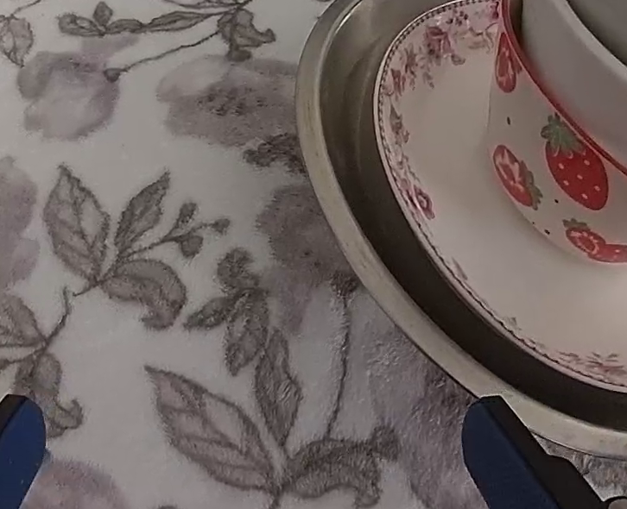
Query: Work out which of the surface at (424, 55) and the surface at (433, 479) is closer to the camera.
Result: surface at (433, 479)
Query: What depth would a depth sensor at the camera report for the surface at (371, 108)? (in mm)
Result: 173
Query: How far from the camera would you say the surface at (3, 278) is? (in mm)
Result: 184
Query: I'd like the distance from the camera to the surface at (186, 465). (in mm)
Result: 167
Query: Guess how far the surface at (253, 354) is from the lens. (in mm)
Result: 186
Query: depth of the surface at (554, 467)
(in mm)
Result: 83
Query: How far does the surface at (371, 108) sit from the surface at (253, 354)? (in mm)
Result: 95
